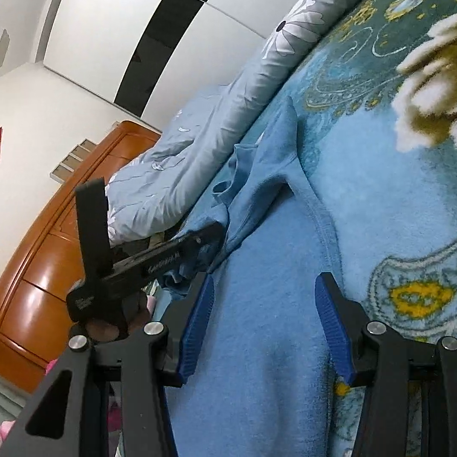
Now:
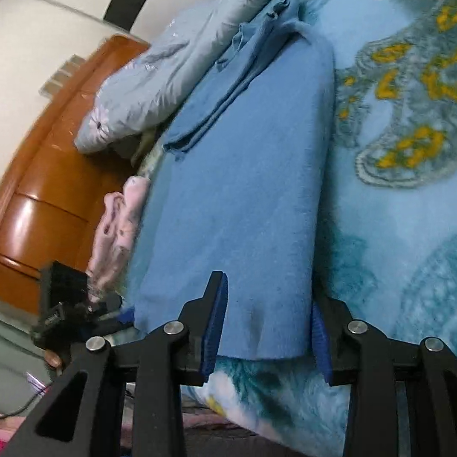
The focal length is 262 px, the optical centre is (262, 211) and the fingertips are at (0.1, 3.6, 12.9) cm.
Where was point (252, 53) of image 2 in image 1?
[243, 205]
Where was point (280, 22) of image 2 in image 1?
[270, 167]
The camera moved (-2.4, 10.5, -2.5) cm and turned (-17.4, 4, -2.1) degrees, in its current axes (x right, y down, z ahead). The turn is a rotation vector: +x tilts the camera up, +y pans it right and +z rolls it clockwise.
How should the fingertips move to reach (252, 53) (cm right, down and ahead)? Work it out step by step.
Match in image 1: (243, 205)
Lens distortion: too large to triangulate
Depth by eye ≈ 26.8 cm
Right of the camera ≈ -1.2 cm
Down from the camera ≈ -18.6 cm
From the fingertips = (right, down, depth) - fingertips = (-1.2, -18.6, 26.8) - (0.1, 3.6, 12.9) = (-1.3, -22.2, 13.9) cm
Between the fingers? no
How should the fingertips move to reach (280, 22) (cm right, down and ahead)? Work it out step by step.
Match in image 1: (270, 167)
Lens distortion: too large to triangulate
Depth by eye ≈ 23.4 cm
Right of the camera ≈ 2.0 cm
Down from the camera ≈ -20.9 cm
From the fingertips = (right, down, depth) - fingertips = (2.0, -20.9, 23.4) - (0.1, 3.6, 12.9) = (1.9, -24.5, 10.5) cm
Between the fingers? no
